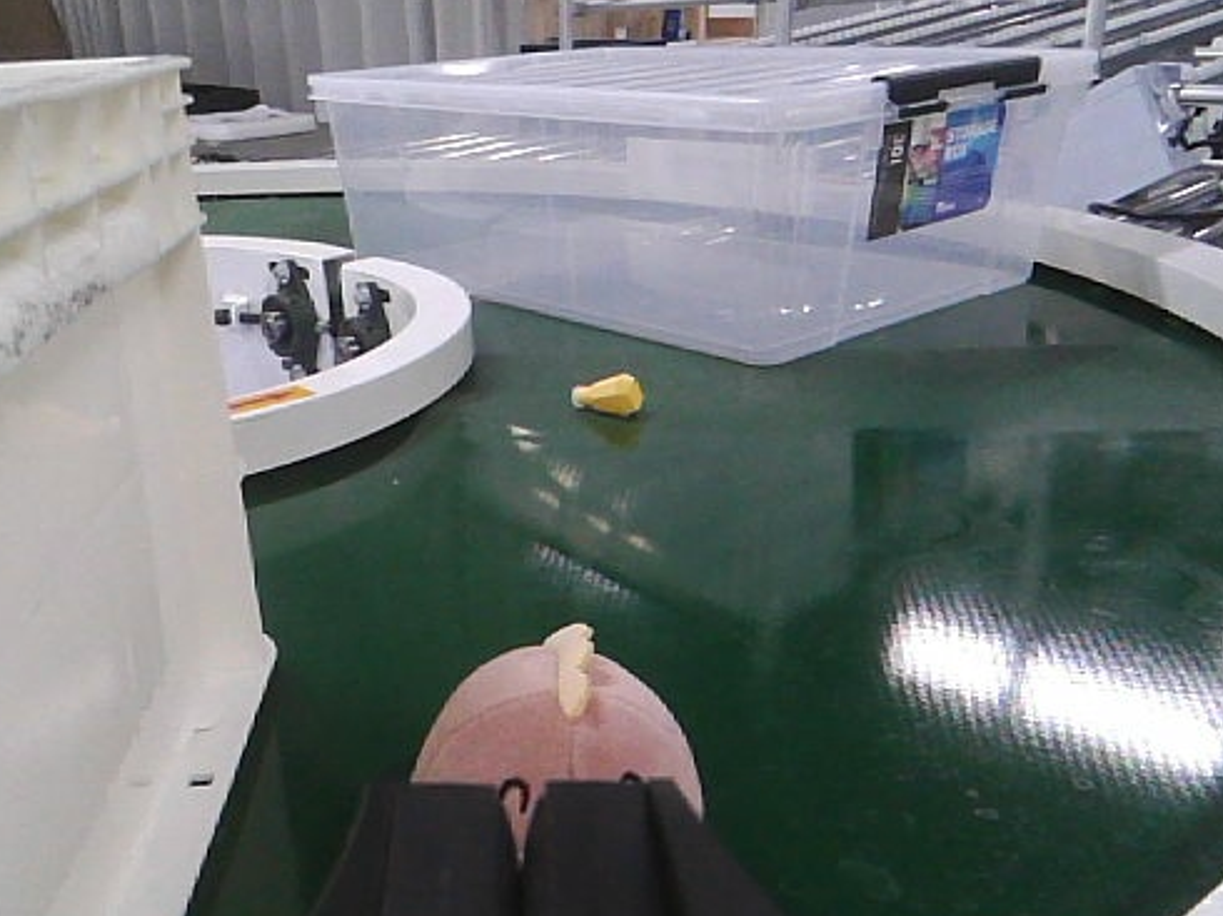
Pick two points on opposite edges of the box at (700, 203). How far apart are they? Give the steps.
Real size ≈ 58.9 cm
Endpoints: (349, 200), (1035, 207)
Size in the image = √((1035 − 349)² + (207 − 200)²) = 686 px
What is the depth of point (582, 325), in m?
0.95
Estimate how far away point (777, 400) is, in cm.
75.8
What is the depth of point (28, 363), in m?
0.29
